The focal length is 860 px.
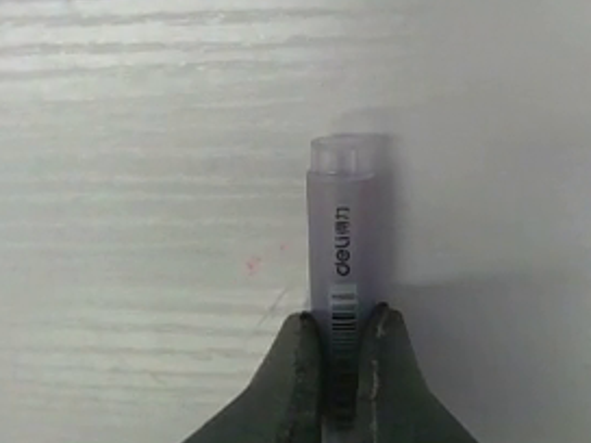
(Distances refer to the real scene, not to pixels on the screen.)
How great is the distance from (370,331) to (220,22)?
5.5cm

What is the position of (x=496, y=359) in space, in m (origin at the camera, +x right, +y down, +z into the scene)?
(0.034, 0.023, 0.143)

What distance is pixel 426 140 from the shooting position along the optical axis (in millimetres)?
136

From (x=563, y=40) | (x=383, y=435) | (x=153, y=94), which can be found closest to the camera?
(x=383, y=435)

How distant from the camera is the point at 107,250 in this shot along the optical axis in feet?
0.518

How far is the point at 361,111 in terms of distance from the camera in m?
0.138

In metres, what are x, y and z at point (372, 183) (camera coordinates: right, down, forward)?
(0.012, -0.006, 0.137)

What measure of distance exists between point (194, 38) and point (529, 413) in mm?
84

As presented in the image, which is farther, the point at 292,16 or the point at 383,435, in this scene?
the point at 292,16

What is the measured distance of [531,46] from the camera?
0.420ft

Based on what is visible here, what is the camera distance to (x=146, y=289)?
158 millimetres

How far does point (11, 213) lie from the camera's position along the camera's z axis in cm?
16.1

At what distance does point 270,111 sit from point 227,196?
1.7 cm

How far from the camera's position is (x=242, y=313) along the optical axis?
0.505 ft

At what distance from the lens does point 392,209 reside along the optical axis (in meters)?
0.141

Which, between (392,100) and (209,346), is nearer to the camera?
(392,100)

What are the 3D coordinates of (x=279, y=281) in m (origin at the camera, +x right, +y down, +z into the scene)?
(-0.003, 0.010, 0.150)

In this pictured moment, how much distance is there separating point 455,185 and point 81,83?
0.066 m

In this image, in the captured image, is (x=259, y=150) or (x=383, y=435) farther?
(x=259, y=150)

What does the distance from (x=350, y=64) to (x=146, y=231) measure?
48 mm

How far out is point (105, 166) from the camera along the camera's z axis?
154 millimetres

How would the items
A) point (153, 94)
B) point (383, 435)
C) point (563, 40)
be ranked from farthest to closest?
point (153, 94) → point (563, 40) → point (383, 435)
